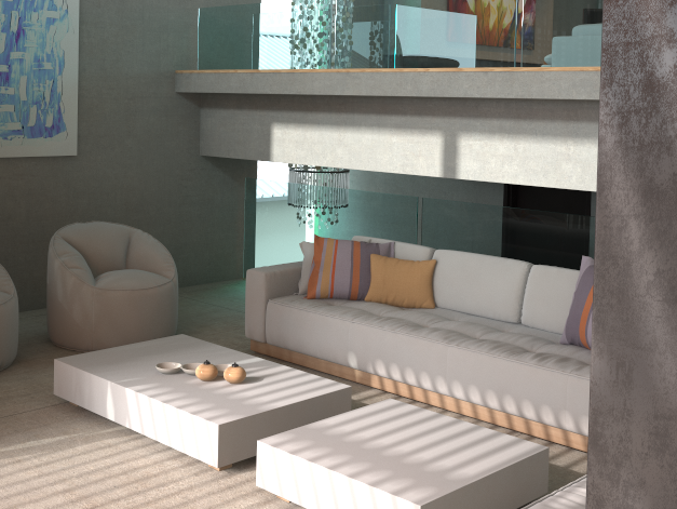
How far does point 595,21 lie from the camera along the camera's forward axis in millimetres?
5799

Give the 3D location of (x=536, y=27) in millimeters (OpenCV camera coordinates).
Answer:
(1280, -1462, 6084)

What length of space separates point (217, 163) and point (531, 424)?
4604mm

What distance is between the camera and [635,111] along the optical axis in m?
1.19

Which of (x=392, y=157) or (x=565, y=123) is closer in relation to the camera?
(x=565, y=123)

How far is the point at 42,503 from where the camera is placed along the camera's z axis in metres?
4.17

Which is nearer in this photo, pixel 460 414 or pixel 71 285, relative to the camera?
pixel 460 414

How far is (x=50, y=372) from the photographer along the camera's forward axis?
603 centimetres

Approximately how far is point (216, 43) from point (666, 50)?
24.4 feet

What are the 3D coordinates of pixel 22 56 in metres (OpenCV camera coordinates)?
(-2.47, -1.53, 7.23)

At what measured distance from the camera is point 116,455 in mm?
4726

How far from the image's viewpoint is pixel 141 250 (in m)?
7.01

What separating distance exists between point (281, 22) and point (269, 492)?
174 inches

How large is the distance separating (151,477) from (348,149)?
358 centimetres

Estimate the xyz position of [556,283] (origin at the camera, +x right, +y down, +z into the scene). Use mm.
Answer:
(1299, 167, 5803)

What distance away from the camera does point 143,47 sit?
8.07m

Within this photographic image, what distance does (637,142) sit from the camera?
1189mm

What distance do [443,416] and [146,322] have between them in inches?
103

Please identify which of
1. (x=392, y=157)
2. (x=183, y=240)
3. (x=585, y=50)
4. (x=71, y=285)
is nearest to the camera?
(x=585, y=50)

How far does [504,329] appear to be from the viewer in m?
5.90

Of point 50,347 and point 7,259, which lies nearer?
point 50,347

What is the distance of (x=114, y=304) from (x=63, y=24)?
2495 mm

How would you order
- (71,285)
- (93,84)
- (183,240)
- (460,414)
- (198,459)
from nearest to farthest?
(198,459)
(460,414)
(71,285)
(93,84)
(183,240)
